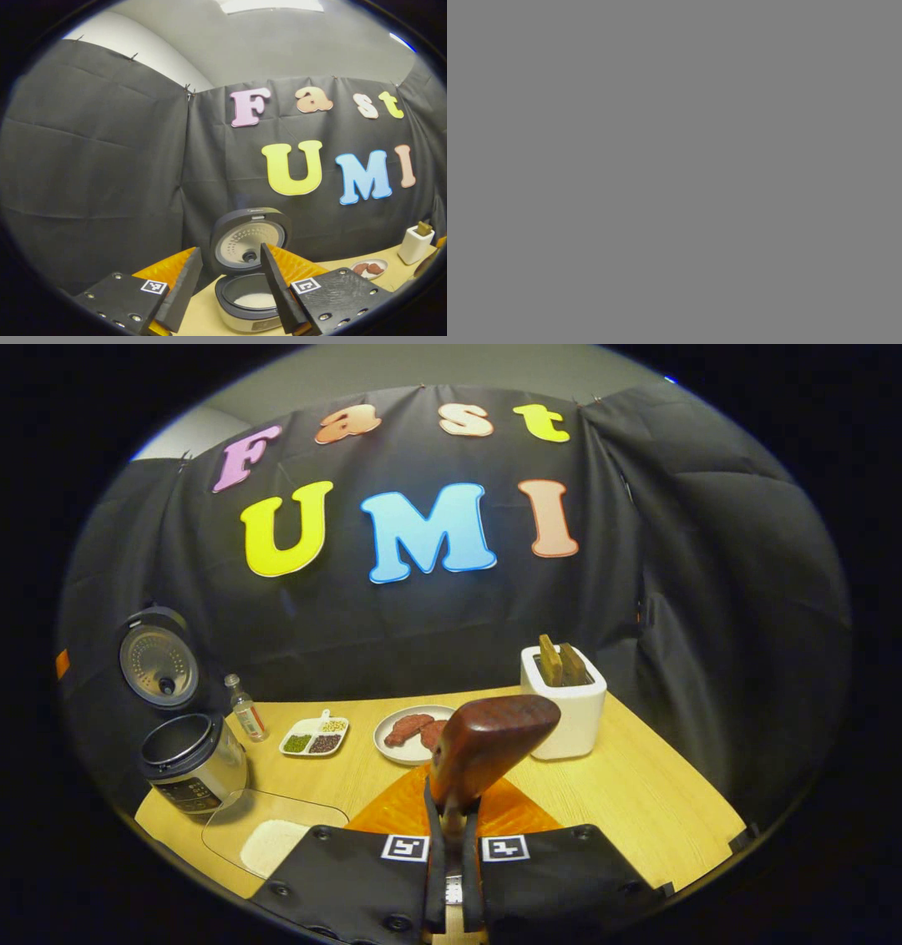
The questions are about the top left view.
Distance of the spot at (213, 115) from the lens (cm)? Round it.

Estimated at 109 cm.

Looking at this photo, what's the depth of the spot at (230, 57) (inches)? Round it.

Depth: 77 in.

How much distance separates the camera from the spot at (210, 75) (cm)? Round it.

Estimated at 244 cm.

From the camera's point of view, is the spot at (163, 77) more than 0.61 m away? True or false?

true

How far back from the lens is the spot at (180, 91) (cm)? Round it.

Roughly 112 cm.

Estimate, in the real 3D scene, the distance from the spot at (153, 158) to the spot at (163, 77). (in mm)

I get 734 mm.

